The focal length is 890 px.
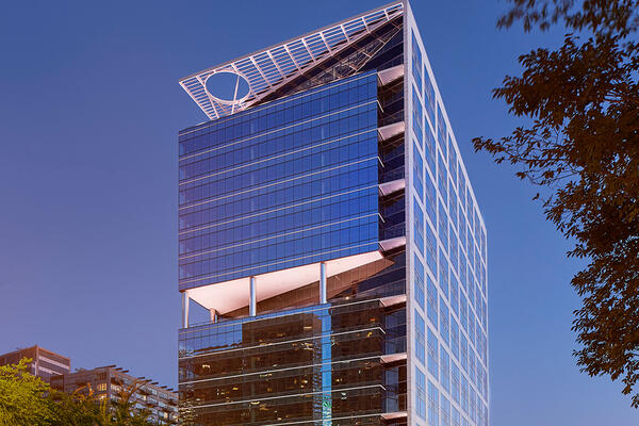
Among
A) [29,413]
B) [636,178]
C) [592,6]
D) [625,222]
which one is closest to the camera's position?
[592,6]

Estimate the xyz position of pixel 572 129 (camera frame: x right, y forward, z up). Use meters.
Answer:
(5.36, 18.78, 1.77)

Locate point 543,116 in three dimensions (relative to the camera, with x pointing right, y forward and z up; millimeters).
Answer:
(4908, 19422, 2110)

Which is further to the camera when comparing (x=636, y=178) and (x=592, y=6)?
(x=636, y=178)

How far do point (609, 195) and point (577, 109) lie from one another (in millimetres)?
2183

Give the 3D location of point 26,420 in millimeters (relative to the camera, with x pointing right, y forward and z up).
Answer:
(-16723, 50562, -11807)

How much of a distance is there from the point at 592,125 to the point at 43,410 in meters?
41.9

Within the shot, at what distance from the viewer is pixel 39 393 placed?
176ft

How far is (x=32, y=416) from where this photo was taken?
166 ft

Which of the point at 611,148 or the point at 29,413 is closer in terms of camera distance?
the point at 611,148

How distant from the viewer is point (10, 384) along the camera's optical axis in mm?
50688

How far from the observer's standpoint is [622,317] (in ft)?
77.0

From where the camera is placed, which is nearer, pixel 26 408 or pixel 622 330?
pixel 622 330

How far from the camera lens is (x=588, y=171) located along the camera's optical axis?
62.0ft

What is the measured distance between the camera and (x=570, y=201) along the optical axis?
22391 millimetres

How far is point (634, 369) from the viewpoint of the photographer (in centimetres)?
2497

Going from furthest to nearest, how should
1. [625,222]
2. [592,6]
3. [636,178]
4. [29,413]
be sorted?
[29,413] > [625,222] > [636,178] > [592,6]

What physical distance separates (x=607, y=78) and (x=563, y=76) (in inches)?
39.3

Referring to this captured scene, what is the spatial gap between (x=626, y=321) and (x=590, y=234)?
102 inches

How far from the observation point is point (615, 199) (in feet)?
66.0

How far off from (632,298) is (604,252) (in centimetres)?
160

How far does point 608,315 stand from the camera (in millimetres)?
23844

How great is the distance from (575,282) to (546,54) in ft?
29.0
